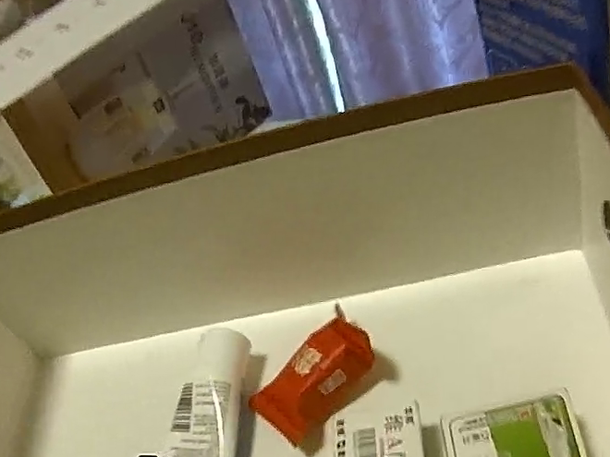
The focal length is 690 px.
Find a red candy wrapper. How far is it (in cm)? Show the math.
Location: (319, 378)
Edge pixels: (274, 426), (363, 332)
Apparent span = √((363 - 274)² + (426 - 332)²) = 129 px
Actual span ≈ 6.3 cm
Depth = focal length · actual span / apparent span = 690 · 6.3 / 129 = 33.7 cm
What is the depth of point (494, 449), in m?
0.262
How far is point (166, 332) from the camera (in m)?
0.404
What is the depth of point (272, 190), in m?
0.323
